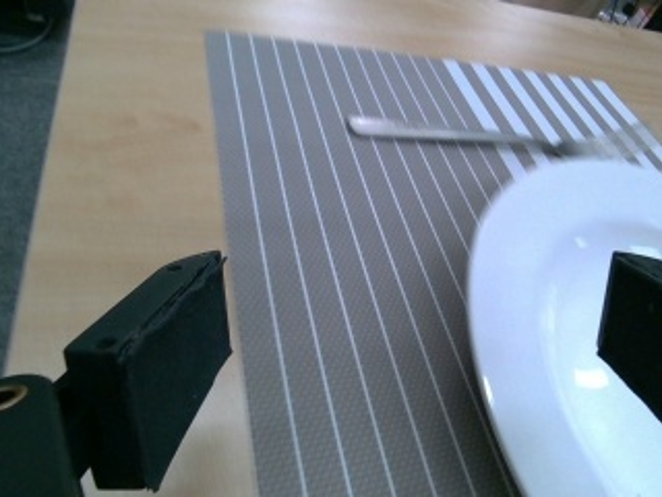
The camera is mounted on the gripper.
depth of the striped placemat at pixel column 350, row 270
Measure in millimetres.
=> 181 millimetres
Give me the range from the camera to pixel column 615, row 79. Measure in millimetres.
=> 350 millimetres
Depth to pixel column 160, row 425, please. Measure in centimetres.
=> 7.2 centimetres
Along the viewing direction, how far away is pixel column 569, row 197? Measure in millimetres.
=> 184 millimetres
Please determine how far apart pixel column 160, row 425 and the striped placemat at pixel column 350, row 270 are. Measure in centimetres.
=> 11.6 centimetres
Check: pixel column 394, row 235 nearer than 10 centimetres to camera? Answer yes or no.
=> No
